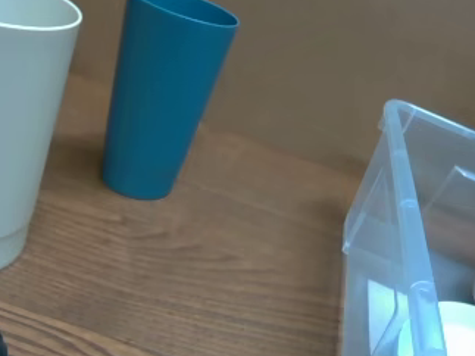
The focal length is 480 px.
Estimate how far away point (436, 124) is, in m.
0.465
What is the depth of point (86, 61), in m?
0.598
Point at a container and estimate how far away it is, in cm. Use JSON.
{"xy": [455, 191], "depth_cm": 49.1}
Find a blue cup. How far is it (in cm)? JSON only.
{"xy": [177, 36], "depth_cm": 34.0}
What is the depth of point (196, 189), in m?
0.468
